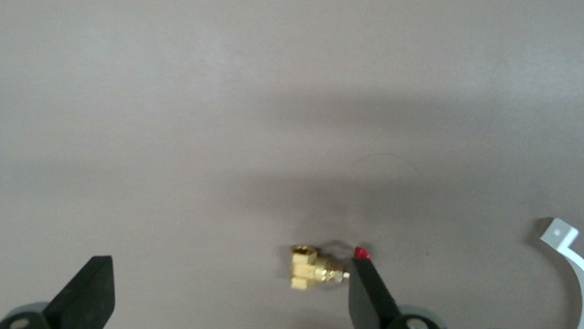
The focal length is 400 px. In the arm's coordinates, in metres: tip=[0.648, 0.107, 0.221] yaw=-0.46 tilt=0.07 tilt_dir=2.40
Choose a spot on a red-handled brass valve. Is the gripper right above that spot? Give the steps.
Red-handled brass valve: pixel (315, 267)
Spot straight below the gripper: (262, 176)
Error right in the picture ≈ 0.050 m
Error up in the picture ≈ -0.082 m
Picture right, in the arm's axes = (cos(yaw), sin(yaw)) = (cos(-0.46), sin(-0.46)) = (0.896, -0.444)
Picture up, in the arm's axes = (-sin(yaw), cos(yaw)) = (0.444, 0.896)
Move = error right × picture right + error up × picture up = 0.050 × (0.896, -0.444) + (-0.082) × (0.444, 0.896) = (0.008, -0.096) m
Target = tip + move = (0.648, 0.107) + (0.008, -0.096) = (0.656, 0.011) m
Distance to move = √(0.008² + (-0.096)²) = 0.096 m
Lined up (within 0.02 m)? 0.096 ≥ 0.02, so no
